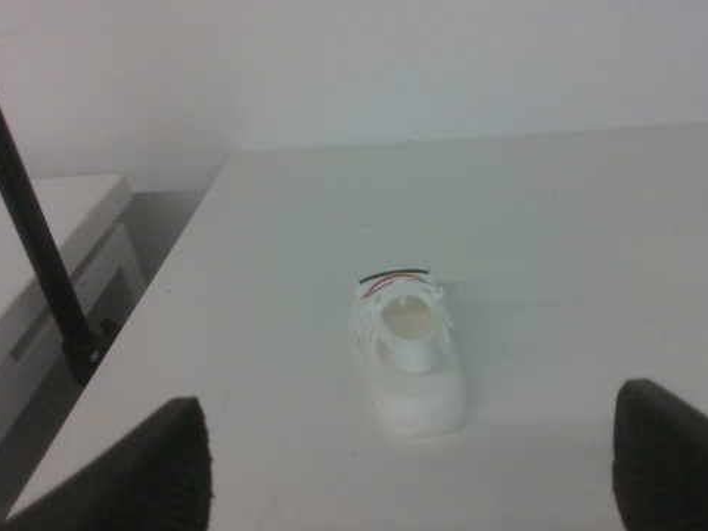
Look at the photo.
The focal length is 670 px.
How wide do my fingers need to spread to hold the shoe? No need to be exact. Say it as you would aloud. Four centimetres.
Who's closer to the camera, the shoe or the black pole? The shoe.
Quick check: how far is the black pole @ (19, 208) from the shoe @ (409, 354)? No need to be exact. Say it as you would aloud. Twenty-eight centimetres.
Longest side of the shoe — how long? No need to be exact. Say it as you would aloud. Nine centimetres.
